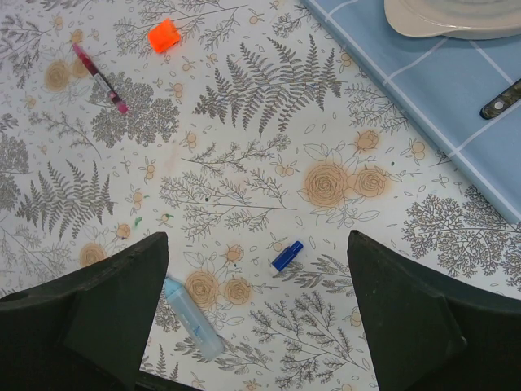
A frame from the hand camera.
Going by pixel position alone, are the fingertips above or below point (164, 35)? below
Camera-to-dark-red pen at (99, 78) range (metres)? approx. 0.375 meters
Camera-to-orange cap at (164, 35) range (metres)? approx. 0.347 meters
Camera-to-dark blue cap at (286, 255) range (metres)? approx. 0.306 meters
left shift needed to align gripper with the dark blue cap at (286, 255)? no
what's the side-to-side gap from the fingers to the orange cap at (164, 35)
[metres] 0.106 meters left
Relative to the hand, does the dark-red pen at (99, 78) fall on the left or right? left
